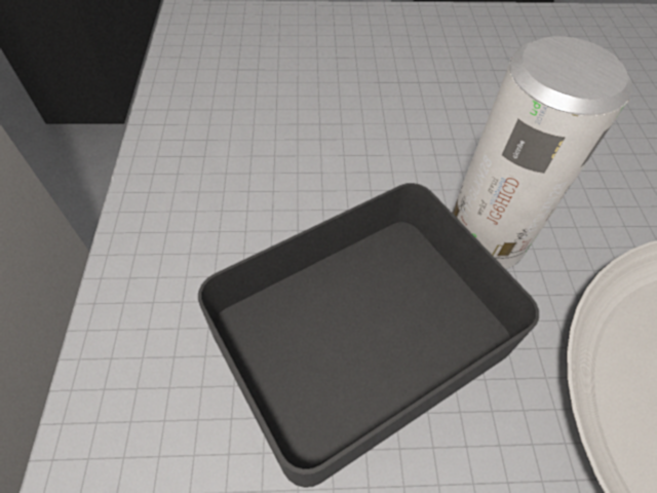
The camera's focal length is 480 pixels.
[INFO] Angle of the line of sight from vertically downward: 34°
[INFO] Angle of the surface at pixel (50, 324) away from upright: 0°
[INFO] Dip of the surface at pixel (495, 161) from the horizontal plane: 90°
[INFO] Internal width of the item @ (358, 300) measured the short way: 108 mm
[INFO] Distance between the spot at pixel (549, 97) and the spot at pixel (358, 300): 151 mm
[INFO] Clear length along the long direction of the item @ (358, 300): 148 mm
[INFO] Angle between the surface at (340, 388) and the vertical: 90°
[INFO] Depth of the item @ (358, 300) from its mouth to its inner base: 38 mm
